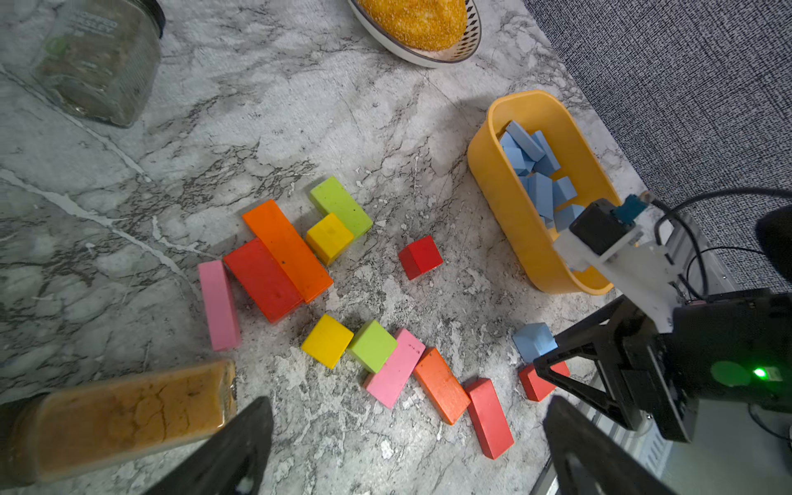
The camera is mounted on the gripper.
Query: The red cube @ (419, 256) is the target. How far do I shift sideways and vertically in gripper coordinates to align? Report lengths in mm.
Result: 15 mm right and 35 mm down
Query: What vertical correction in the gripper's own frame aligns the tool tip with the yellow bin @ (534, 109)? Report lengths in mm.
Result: 80 mm up
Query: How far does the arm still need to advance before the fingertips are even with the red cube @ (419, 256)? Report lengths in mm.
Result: 171 mm
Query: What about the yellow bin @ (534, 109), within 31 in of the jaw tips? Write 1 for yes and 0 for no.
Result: 1
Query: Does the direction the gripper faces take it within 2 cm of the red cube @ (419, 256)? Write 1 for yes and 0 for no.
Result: 0
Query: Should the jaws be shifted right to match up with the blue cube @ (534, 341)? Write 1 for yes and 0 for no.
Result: 1
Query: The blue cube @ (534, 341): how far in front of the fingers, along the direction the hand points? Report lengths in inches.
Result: 6.2 in
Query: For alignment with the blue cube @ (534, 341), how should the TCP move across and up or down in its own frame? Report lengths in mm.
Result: 137 mm right and 121 mm down
